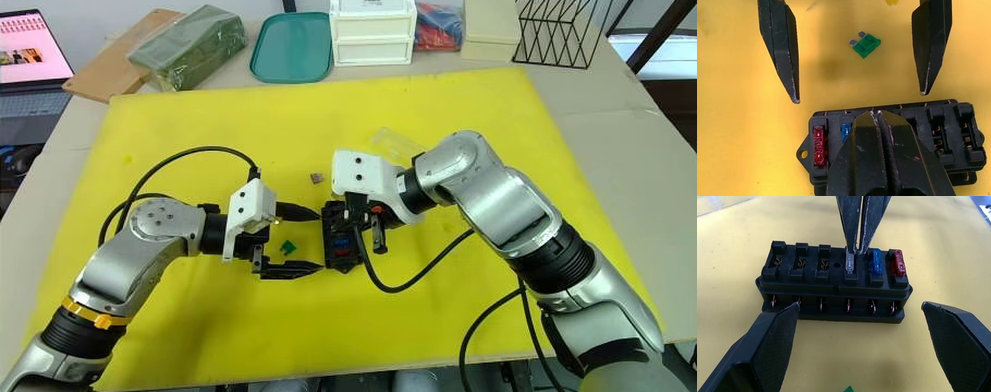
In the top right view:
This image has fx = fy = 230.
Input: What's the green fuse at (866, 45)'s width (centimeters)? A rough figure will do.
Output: 2
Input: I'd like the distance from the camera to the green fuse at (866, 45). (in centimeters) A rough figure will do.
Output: 17
